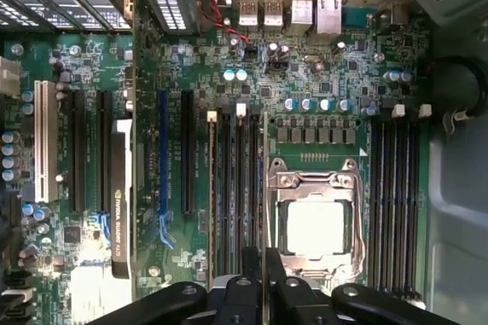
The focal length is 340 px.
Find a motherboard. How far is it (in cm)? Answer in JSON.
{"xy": [162, 157], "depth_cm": 25.2}
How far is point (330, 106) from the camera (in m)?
0.248
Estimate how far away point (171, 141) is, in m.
0.253
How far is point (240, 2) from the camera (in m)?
0.231
